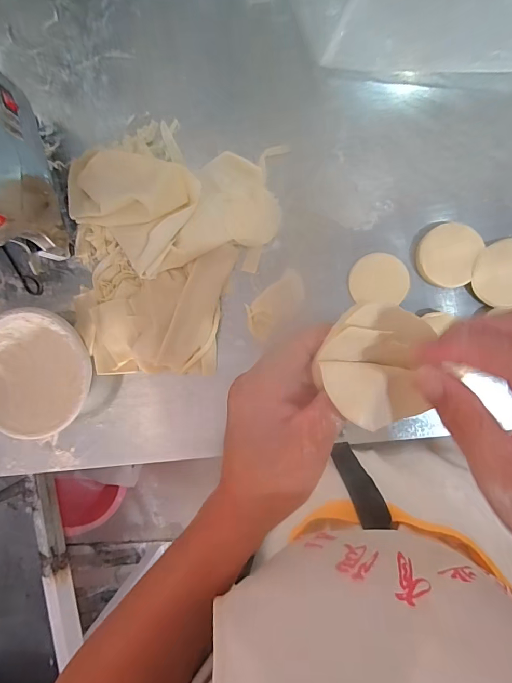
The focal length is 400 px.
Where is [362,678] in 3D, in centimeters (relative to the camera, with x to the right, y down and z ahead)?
(5.0, 15.9, 18.8)

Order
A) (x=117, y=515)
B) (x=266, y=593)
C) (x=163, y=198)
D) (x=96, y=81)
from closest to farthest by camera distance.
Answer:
(x=266, y=593), (x=163, y=198), (x=96, y=81), (x=117, y=515)

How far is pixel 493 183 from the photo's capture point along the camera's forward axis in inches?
22.70

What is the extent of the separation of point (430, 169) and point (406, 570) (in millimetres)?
538

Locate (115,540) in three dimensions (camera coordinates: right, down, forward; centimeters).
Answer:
(-53.5, 75.4, 150.5)

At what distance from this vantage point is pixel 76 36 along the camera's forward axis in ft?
2.104

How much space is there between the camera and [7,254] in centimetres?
65.6

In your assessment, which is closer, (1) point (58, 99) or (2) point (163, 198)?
(2) point (163, 198)

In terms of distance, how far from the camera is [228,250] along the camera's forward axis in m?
0.602

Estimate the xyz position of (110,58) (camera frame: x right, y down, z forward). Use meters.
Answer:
(-0.233, -0.454, 0.637)

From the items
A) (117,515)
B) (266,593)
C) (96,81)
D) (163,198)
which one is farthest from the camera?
(117,515)

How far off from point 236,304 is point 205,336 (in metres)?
0.068

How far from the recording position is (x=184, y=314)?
1.916ft

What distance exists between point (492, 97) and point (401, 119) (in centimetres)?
12.6

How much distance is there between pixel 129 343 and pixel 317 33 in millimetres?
533

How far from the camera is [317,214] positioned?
0.591 metres

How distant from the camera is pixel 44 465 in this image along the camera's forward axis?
65.3cm

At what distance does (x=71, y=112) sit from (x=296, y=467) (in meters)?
0.685

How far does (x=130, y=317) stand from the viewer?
1.929ft

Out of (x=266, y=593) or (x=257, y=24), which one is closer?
(x=266, y=593)

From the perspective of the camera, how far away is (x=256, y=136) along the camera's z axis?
23.88 inches

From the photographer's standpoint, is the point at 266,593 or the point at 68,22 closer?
the point at 266,593

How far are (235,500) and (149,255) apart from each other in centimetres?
41.1
